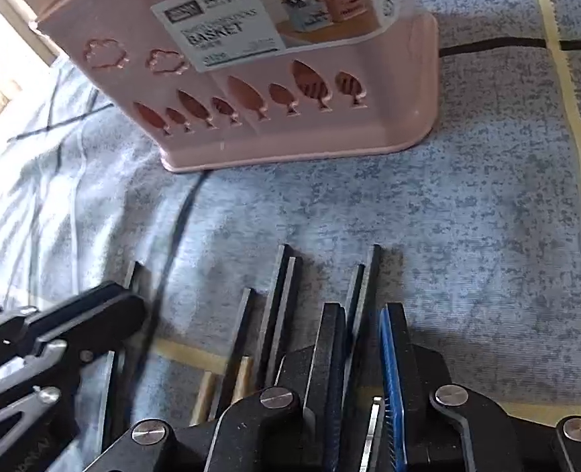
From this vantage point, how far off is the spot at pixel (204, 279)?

0.168 m

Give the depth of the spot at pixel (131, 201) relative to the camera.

0.214 m

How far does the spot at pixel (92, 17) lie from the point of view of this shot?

0.127 m

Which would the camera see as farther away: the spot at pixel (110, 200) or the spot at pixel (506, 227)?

the spot at pixel (110, 200)

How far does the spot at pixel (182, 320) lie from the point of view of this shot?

0.164 m

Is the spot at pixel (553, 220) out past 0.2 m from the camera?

no

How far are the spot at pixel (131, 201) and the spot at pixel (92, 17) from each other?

0.107 m

